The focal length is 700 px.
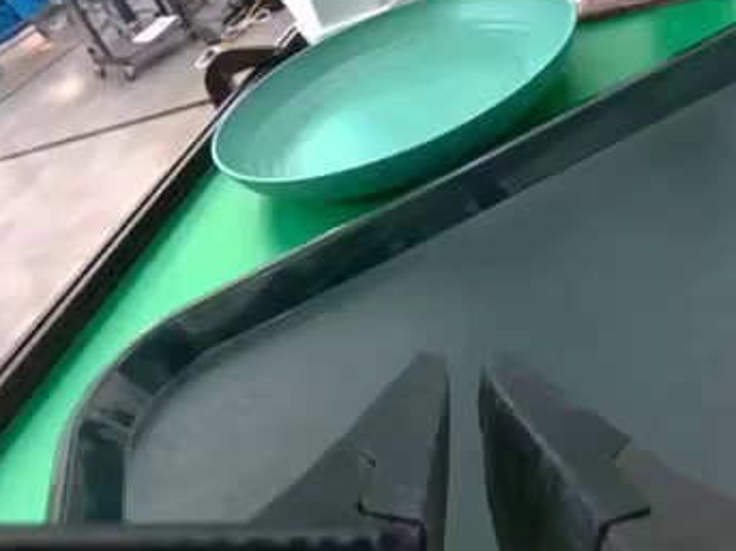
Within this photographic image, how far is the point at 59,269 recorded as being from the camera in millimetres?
2797

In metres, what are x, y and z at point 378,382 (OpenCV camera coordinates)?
(0.005, 0.045, 0.293)

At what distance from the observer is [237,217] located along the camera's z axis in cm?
46.6

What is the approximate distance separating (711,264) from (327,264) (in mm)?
183

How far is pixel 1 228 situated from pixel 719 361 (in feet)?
12.227

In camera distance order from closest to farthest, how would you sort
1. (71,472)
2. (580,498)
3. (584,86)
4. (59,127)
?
(580,498) < (71,472) < (584,86) < (59,127)

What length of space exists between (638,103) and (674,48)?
88mm

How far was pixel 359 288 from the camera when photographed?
349mm

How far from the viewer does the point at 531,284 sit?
30.0cm

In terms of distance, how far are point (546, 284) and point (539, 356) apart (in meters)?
0.041

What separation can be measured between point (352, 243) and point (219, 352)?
0.087 m

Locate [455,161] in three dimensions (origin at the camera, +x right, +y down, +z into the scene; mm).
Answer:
(50, -64, 388)

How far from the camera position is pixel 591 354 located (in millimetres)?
257

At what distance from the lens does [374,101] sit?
0.526 metres

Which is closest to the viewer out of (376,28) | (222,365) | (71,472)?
(71,472)

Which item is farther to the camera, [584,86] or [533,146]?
[584,86]

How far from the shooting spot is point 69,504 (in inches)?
10.91

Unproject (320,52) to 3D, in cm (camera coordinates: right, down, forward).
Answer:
(-3.8, -18.1, 56.0)

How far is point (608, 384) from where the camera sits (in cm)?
24.4

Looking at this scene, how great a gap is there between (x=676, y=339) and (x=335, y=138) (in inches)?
12.39

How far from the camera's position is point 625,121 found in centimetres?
35.7

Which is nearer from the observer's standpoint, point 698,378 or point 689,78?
point 698,378

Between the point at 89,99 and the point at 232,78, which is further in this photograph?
the point at 89,99
